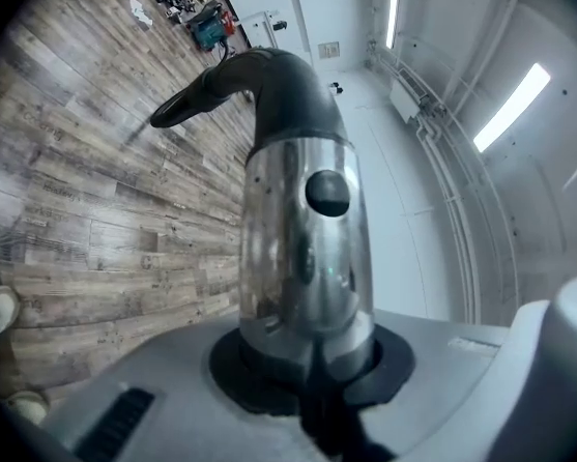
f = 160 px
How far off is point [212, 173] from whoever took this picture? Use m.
around 1.22 metres
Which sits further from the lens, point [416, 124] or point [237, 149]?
point [416, 124]
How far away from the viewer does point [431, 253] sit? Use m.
around 1.94 metres
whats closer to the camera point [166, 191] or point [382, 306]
point [166, 191]
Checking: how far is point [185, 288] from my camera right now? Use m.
around 0.80 metres
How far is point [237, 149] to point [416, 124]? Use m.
around 3.07 metres
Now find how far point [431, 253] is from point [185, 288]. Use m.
around 3.08 metres
